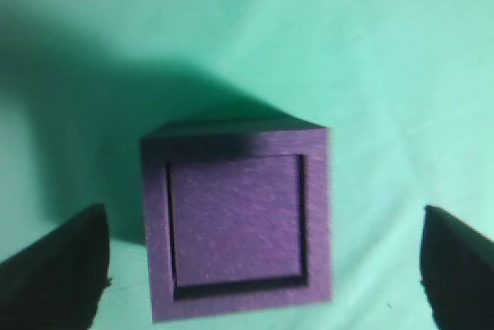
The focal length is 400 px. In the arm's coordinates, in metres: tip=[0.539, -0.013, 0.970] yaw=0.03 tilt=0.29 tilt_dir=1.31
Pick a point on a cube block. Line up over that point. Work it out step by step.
Cube block: at (235, 218)
Going straight down, the gripper lands at: (248, 153)
Offset right in the image ≈ -0.006 m
Offset up in the image ≈ -0.030 m
Image right, in the arm's axes = (cos(yaw), sin(yaw)) = (cos(0.03), sin(0.03)) = (1.000, 0.030)
Image up, in the arm's axes = (-sin(yaw), cos(yaw)) = (-0.030, 1.000)
Move = offset right × image right + offset up × image up = -0.006 × (1.000, 0.030) + (-0.030) × (-0.030, 1.000) = (-0.005, -0.030) m
Target = tip + move = (0.539, -0.013) + (-0.005, -0.030) = (0.534, -0.043) m
Distance to move = √((-0.005)² + (-0.030)²) = 0.030 m
Lined up to begin with (within 0.02 m)? 0.030 ≥ 0.02, so no
